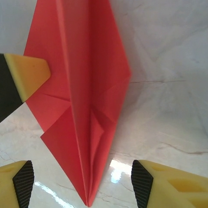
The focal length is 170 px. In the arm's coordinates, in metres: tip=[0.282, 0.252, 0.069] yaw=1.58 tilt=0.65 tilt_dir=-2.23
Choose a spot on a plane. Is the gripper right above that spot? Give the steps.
Plane: pixel (81, 86)
Going straight down, the gripper lands at: (118, 141)
Error right in the picture ≈ -0.020 m
Error up in the picture ≈ 0.045 m
Picture right, in the arm's axes = (cos(yaw), sin(yaw)) = (cos(1.58), sin(1.58)) = (-0.009, 1.000)
Picture up, in the arm's axes = (-sin(yaw), cos(yaw)) = (-1.000, -0.009)
Move = error right · picture right + error up · picture up = -0.020 · (-0.009, 1.000) + 0.045 · (-1.000, -0.009) = (-0.045, -0.020) m
Goal = tip + move = (0.282, 0.252) + (-0.045, -0.020) = (0.237, 0.232) m
Distance to move = √((-0.045)² + (-0.020)²) = 0.049 m
Lined up (within 0.02 m)? 0.049 ≥ 0.02, so no
